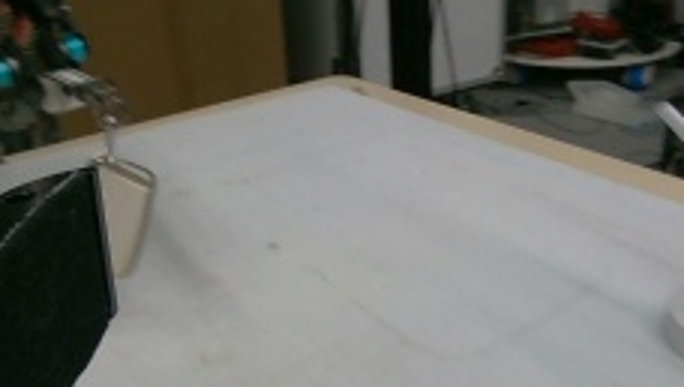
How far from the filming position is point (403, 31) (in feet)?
5.08

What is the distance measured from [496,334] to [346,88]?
0.57m

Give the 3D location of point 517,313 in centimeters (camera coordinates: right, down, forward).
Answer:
(9.4, 6.4, 35.0)

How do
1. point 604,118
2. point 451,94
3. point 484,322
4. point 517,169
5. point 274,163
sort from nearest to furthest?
point 484,322 → point 517,169 → point 274,163 → point 604,118 → point 451,94

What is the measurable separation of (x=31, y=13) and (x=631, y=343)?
1.276 ft

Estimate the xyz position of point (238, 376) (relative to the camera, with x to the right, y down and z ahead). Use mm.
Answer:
(-51, 89, 323)

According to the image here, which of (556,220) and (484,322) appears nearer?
(484,322)

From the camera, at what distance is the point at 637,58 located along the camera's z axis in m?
2.75

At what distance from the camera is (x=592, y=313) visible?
13.56 inches

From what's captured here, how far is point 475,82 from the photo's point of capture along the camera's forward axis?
2.67 metres

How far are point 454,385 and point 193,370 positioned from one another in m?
0.13

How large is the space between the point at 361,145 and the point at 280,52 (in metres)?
1.80

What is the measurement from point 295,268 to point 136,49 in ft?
6.12

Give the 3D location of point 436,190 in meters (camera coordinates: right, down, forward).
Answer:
(0.073, -0.003, 0.500)

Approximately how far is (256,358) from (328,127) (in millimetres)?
358

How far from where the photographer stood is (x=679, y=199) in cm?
46.0

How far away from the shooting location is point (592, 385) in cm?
29.7

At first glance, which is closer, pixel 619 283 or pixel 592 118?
pixel 619 283

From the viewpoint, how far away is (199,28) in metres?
2.16

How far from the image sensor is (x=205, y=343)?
348 millimetres

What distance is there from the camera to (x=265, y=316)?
14.44 inches

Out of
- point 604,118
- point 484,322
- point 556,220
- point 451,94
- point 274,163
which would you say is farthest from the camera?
point 451,94

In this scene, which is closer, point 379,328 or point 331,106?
point 379,328
